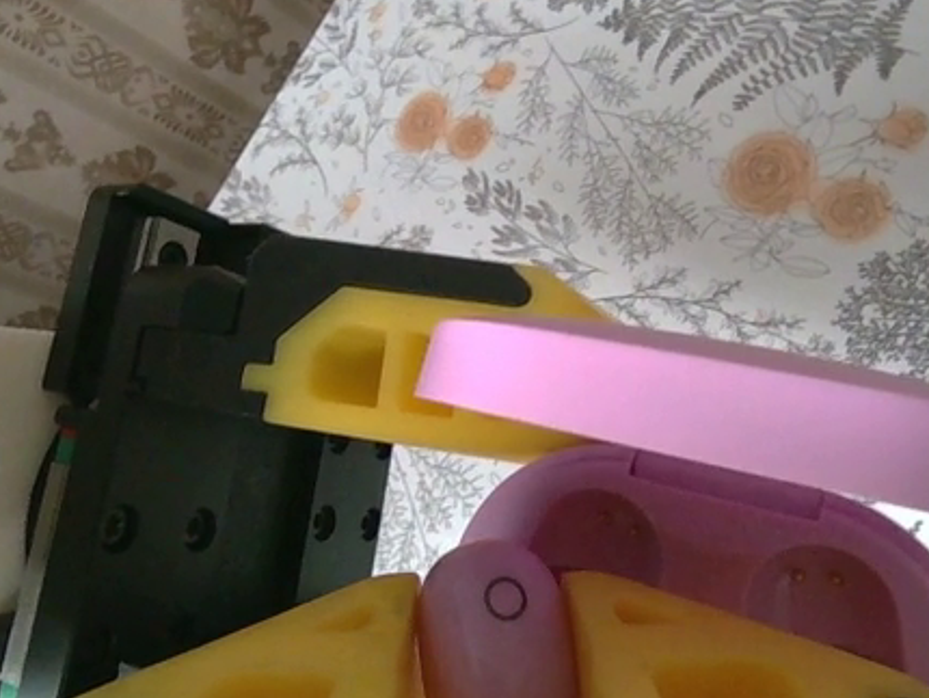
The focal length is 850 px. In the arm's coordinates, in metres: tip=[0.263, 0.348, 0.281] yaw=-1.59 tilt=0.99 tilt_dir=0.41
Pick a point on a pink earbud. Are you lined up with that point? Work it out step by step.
Pink earbud: pixel (497, 621)
Where the gripper would land, going straight down: (494, 612)
Gap right in the image ~ 0.008 m
Gap up in the image ~ -0.002 m
Image right, in the arm's axes = (cos(yaw), sin(yaw)) = (cos(-1.59), sin(-1.59)) = (-0.019, -1.000)
Image up, in the arm's axes = (-sin(yaw), cos(yaw)) = (1.000, -0.019)
Move = gap right * image right + gap up * image up = 0.008 * (-0.019, -1.000) + (-0.002) * (1.000, -0.019) = (-0.002, -0.008) m
Goal = tip + move = (0.263, 0.348) + (-0.002, -0.008) = (0.261, 0.340) m
Length of the move = sqrt((-0.002)**2 + (-0.008)**2) = 0.008 m
Lined up (within 0.02 m)? 0.008 < 0.02, so yes
